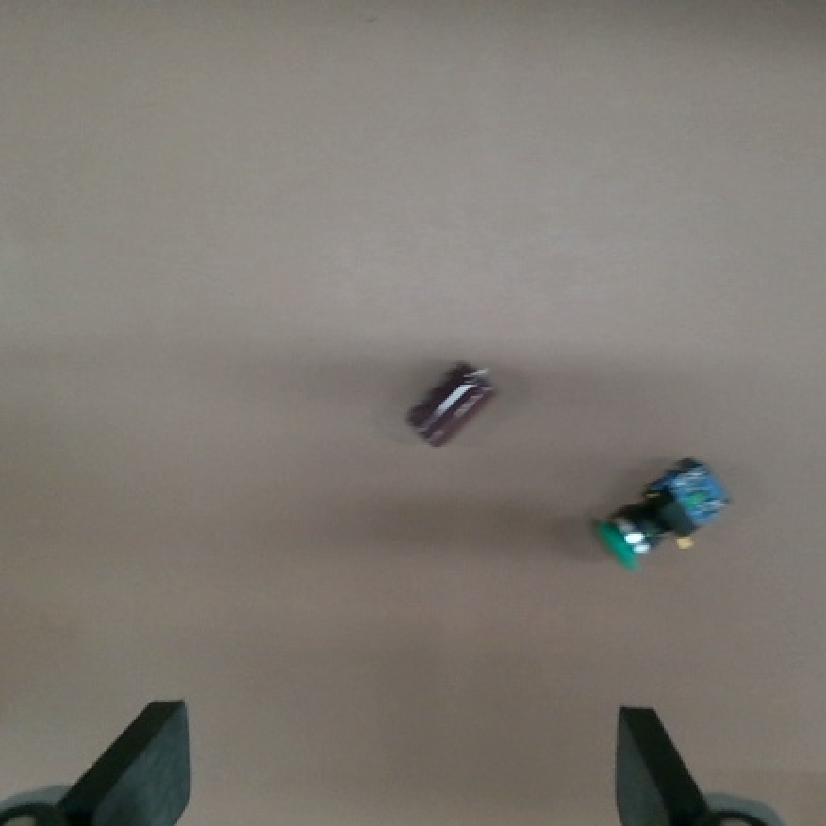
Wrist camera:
Prompt: distance gripper fingertips→the green-capped switch at column 659, row 519? Measure in inches. Leave out the unit.
Response: 13.1

